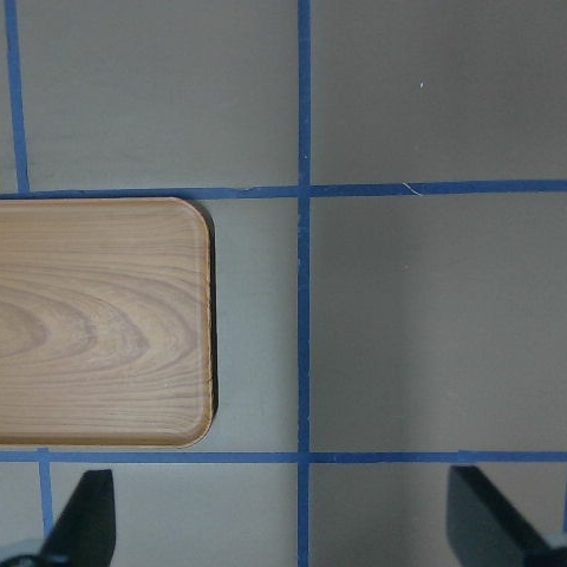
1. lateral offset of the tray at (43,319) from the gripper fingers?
left by 7.4 in
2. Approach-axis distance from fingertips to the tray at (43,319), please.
13.0 in
